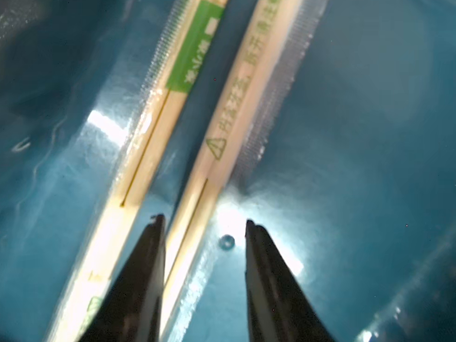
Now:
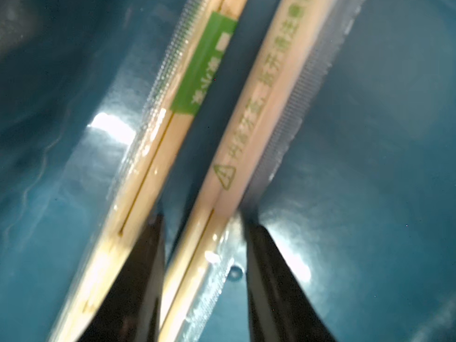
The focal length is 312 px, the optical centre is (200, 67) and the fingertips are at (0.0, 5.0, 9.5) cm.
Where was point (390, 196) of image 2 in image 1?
[367, 167]
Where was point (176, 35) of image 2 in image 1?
[170, 20]
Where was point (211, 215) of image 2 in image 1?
[205, 184]
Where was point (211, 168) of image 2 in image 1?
[204, 141]
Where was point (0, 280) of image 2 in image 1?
[12, 254]
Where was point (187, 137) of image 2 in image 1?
[181, 113]
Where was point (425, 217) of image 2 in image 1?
[399, 186]
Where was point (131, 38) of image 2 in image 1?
[129, 26]
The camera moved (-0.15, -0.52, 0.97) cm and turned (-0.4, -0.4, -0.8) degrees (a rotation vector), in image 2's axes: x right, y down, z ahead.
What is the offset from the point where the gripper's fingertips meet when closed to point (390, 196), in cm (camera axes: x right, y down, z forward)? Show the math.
Match in image 1: (367, 167)
Lens distortion: small
Without the rotation = (367, 167) rotated by (0.4, 0.4, 0.8) degrees = (368, 167)
Disparity in y = 167 - 196 = -29 px
Pixels from centre = 167 - 67 = 100 px
Depth = (focal length * move down - pixels from centre * move ahead) / disparity = (312 * (-0.52) - 100 * 0.97) / (-29) = (-162.24 - 97) / (-29) = -259.24 / (-29) = 8.9 cm
Right of the camera: about 5.4 cm
Down from the camera: about 3.5 cm
Offset = (right, down, depth) - fingertips = (5.4, 3.5, 8.9) - (0.0, 5.0, 9.5) = (5.4, -1.5, -0.6) cm
Between the fingers? no
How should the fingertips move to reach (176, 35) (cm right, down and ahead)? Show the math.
Match in image 1: (170, 20)
Lens distortion: small, but non-square pixels can throw off triangulation
Estimated depth: about 8.5 cm
Right of the camera = (x - centre x) * depth / focal length = (176 - 200) * 8.5 / 312 = -0.7 cm
Down from the camera = (y - centre y) * depth / focal length = (35 - 67) * 8.5 / 312 = -0.9 cm
Offset = (right, down, depth) - fingertips = (-0.7, -0.9, 8.5) - (0.0, 5.0, 9.5) = (-0.7, -5.9, -1.0) cm
Between the fingers? no
